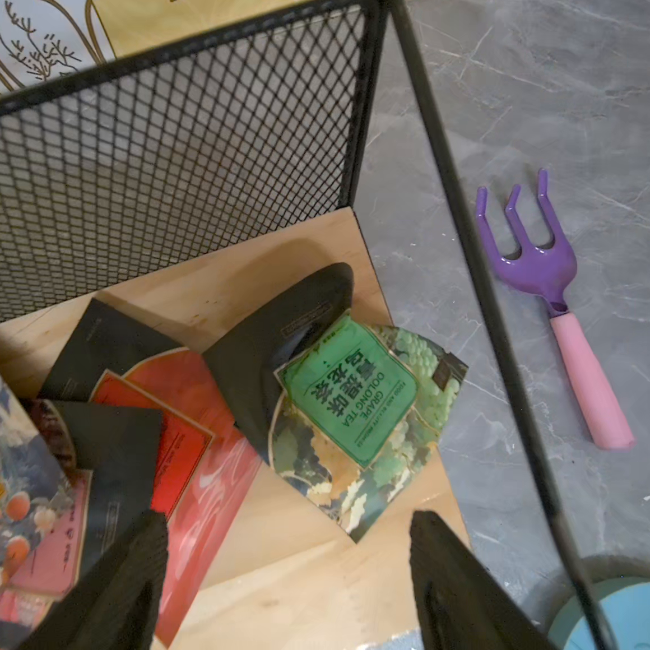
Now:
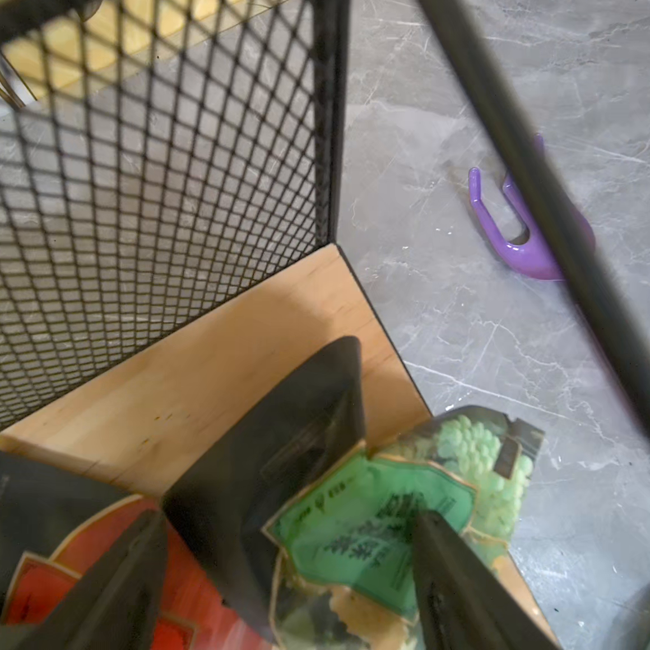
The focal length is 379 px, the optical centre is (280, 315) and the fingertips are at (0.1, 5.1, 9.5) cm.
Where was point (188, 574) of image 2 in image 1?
[214, 403]
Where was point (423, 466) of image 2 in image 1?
[385, 348]
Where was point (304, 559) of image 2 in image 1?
[298, 393]
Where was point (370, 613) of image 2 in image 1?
[336, 455]
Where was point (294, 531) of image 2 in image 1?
[297, 368]
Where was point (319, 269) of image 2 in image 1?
[337, 222]
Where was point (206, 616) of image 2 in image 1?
[222, 430]
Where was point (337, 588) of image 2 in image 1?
[318, 431]
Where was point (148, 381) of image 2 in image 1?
[204, 276]
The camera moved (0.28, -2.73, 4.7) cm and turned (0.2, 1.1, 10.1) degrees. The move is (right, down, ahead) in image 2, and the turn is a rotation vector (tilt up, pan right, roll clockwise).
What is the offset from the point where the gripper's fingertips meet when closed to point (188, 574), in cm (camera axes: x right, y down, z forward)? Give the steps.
In image 1: (214, 403)
Lens distortion: small
Corrected for the turn = (214, 403) rotated by (-0.2, -1.1, -10.1) degrees = (223, 416)
Disparity in y = 416 − 574 = -158 px
Pixels from centre = 416 − 315 = 101 px
Depth = (focal length × move down − pixels from centre × move ahead) / disparity = (379 × (-2.73) − 101 × 4.7) / (-158) = (-1034.67 − 474.7) / (-158) = -1509.37 / (-158) = 9.6 cm
Right of the camera ≈ -2.3 cm
Down from the camera ≈ 6.2 cm
Offset = (right, down, depth) − fingertips = (-2.3, 6.2, 9.6) − (0.1, 5.1, 9.5) = (-2.4, 1.1, 0.1) cm
If I closed now, would that point be between the fingertips? maybe
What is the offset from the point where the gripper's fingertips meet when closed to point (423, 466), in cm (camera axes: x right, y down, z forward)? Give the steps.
In image 1: (385, 348)
Lens distortion: small
Corrected for the turn = (385, 348) rotated by (-0.2, -1.1, -10.1) degrees = (382, 331)
Disparity in y = 331 − 466 = -135 px
Pixels from centre = 331 − 315 = 16 px
Depth = (focal length × move down − pixels from centre × move ahead) / disparity = (379 × (-2.73) − 16 × 4.7) / (-135) = (-1034.67 − 75.2) / (-135) = -1109.87 / (-135) = 8.2 cm
Right of the camera ≈ 3.1 cm
Down from the camera ≈ 3.1 cm
Offset = (right, down, depth) − fingertips = (3.1, 3.1, 8.2) − (0.1, 5.1, 9.5) = (3.0, -2.0, -1.3) cm
If I closed now, would that point be between the fingertips? no
